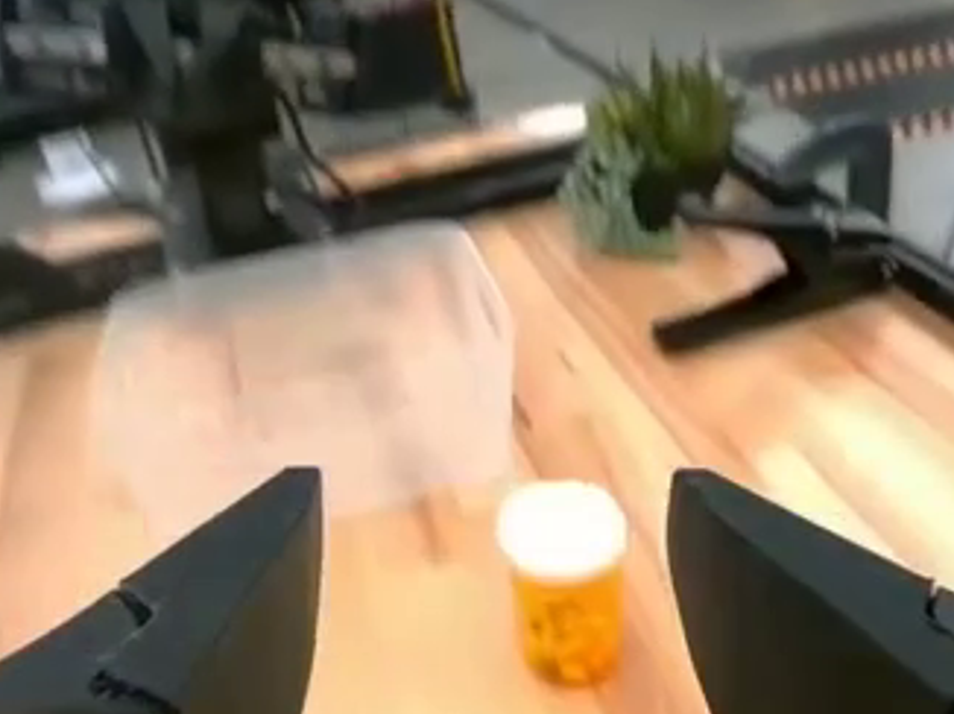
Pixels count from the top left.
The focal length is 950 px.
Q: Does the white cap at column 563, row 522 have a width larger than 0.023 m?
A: yes
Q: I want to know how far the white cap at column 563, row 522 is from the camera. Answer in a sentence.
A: The camera is separated from the white cap at column 563, row 522 by 0.347 m.
